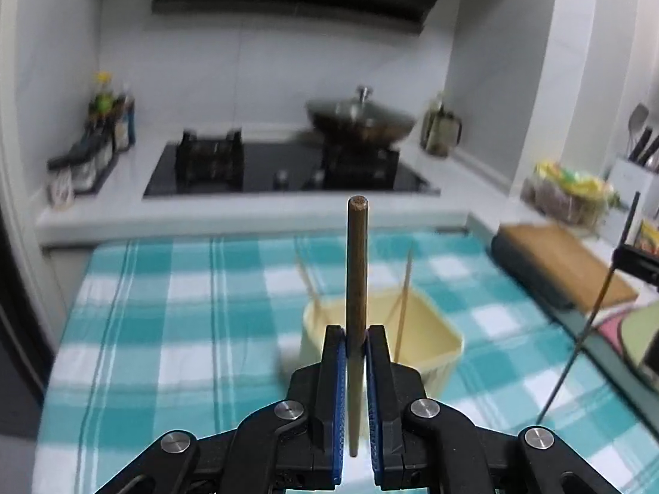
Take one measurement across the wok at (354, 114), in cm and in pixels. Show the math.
True span ≈ 30.4 cm
Edge pixels: (306, 108), (414, 123)
Span in the image = sqrt((414 - 306)^2 + (123 - 108)^2) = 109 px
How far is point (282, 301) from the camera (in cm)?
61.1
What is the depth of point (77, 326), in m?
0.459
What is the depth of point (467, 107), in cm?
123.2
